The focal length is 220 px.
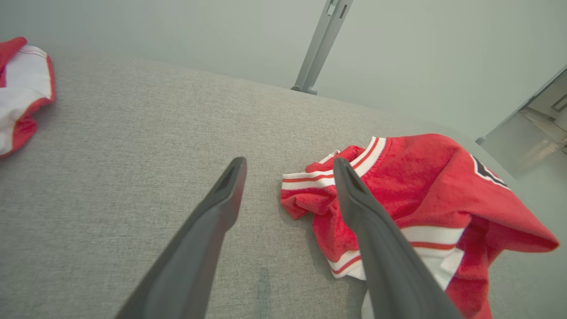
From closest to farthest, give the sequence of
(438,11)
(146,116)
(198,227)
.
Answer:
(198,227)
(146,116)
(438,11)

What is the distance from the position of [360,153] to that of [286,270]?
5.32 inches

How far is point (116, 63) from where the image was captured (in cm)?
28.8

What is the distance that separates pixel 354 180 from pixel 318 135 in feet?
0.725

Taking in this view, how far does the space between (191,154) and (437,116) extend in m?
0.811

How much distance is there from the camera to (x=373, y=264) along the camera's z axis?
67 mm

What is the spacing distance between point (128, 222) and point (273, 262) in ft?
0.379

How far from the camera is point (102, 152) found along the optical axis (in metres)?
0.191

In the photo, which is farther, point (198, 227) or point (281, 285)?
point (281, 285)

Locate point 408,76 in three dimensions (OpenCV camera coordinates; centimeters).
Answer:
(35.8, -21.6, 60.9)

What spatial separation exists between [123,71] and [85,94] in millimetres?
64

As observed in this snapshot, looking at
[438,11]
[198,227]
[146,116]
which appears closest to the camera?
[198,227]

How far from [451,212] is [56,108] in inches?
13.54

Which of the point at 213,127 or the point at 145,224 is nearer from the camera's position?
the point at 145,224

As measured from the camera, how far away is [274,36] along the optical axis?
52.2 cm

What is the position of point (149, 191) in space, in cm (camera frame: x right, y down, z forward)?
(-11.1, 3.2, 18.1)

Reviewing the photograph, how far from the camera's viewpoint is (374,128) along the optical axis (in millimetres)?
383

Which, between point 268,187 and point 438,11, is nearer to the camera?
point 268,187

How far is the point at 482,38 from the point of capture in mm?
533

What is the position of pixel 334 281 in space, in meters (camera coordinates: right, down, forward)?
(0.044, 0.108, 0.181)

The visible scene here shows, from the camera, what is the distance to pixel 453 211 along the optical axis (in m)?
0.123

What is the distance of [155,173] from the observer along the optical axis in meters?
0.193

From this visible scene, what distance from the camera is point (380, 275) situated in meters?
0.062
